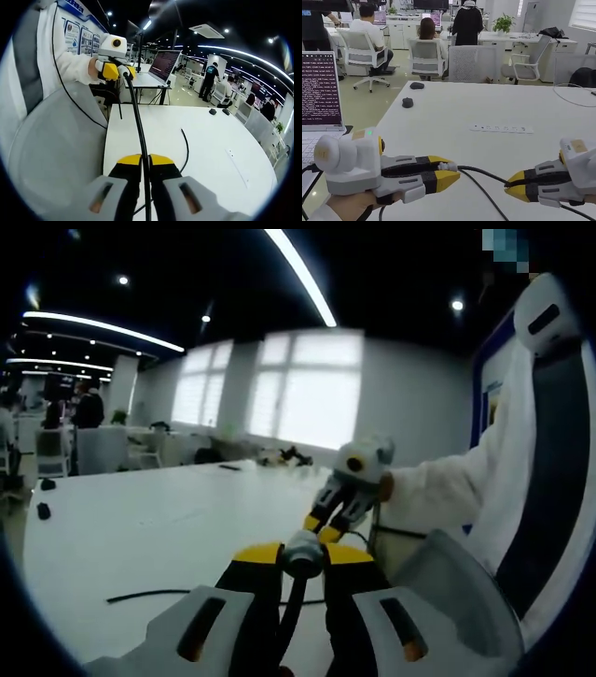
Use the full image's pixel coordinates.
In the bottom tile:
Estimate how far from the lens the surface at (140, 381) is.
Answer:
About 426.8 centimetres
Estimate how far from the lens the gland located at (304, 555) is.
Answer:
About 9.1 centimetres
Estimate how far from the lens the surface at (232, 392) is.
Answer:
About 304.7 centimetres
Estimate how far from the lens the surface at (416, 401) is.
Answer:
About 209.1 centimetres
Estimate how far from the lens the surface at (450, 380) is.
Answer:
About 187.8 centimetres
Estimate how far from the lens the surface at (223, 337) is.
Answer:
About 309.2 centimetres
